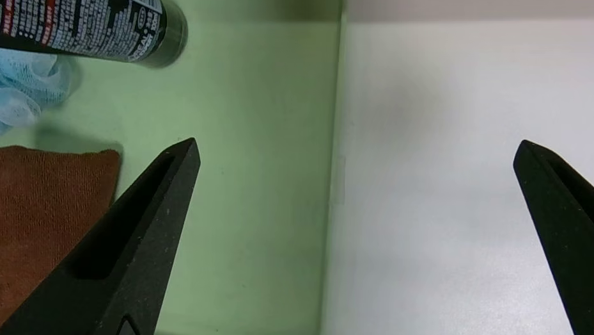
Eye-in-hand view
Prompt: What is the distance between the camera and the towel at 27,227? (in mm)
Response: Somewhere near 265 mm.

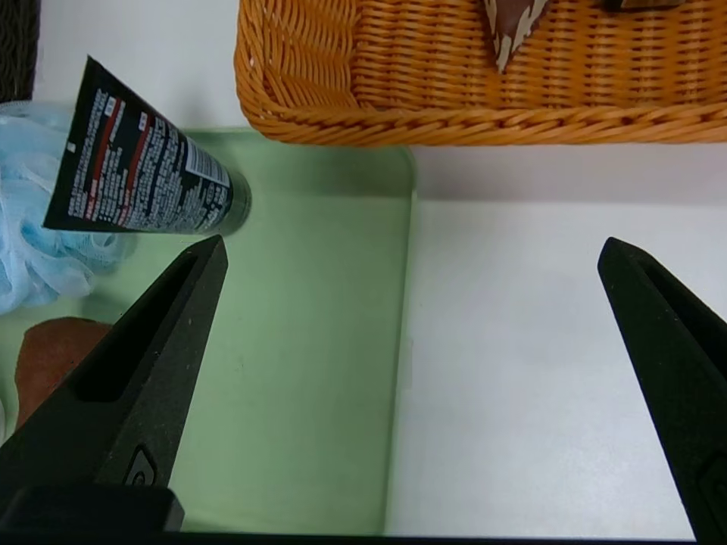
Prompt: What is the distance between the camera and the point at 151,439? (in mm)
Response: Somewhere near 83 mm.

